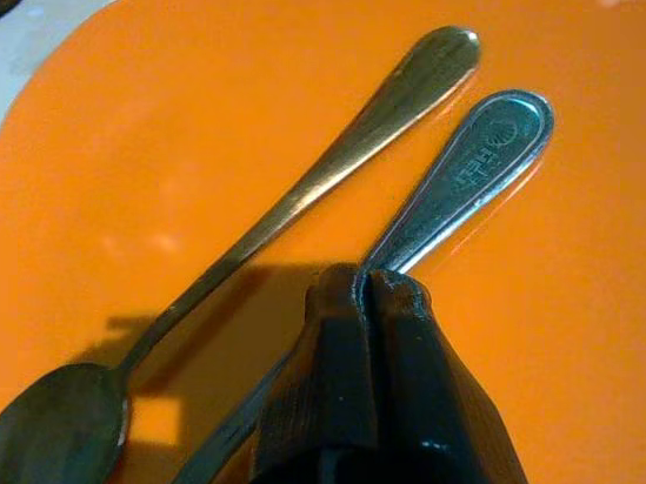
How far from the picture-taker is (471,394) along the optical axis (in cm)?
7.6

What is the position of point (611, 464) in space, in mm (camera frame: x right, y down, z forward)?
(51, 39, 82)

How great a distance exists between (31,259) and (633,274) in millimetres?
163

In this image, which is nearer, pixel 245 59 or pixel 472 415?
pixel 472 415

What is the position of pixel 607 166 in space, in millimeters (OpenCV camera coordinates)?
(60, -16, 100)

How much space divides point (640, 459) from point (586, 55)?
84 millimetres

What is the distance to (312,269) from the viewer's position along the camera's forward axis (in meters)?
0.118

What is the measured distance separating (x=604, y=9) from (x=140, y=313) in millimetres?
136

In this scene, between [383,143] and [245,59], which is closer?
[383,143]

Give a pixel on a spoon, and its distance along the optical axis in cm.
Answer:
[238,250], 12.4 cm

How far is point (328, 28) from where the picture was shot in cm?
13.9

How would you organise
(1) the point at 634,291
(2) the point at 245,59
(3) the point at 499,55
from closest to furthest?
1. (1) the point at 634,291
2. (3) the point at 499,55
3. (2) the point at 245,59

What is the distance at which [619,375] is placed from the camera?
87 millimetres

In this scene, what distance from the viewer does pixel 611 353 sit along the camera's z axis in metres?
0.089

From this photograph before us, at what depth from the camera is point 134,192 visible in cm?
14.7

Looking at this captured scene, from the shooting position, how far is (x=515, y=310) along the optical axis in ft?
0.321

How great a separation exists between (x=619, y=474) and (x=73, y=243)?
0.494 ft

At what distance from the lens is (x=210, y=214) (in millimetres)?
132
